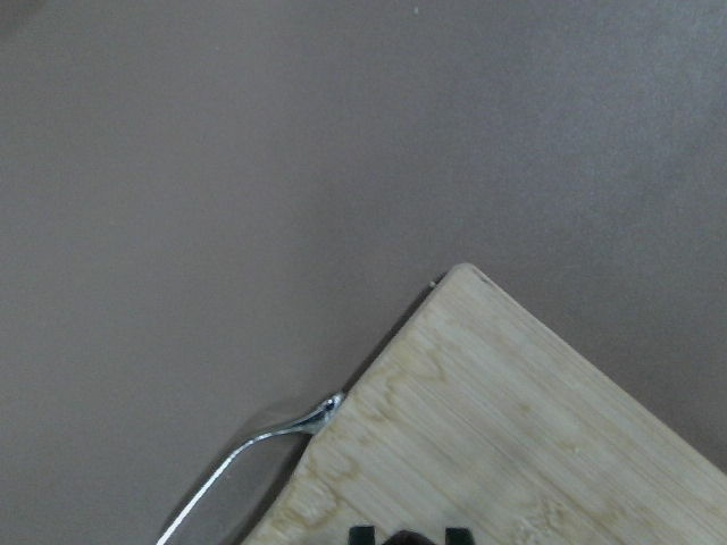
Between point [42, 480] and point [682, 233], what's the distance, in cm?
24.5 cm
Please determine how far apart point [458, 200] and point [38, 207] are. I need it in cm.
15.3 cm
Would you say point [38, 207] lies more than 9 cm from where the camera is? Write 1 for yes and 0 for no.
1
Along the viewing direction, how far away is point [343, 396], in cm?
17.7 cm
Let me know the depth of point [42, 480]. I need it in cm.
18.9 cm
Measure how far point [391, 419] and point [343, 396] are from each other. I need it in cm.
1.8 cm
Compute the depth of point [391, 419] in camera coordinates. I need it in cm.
17.0 cm
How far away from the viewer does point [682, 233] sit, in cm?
18.5 cm
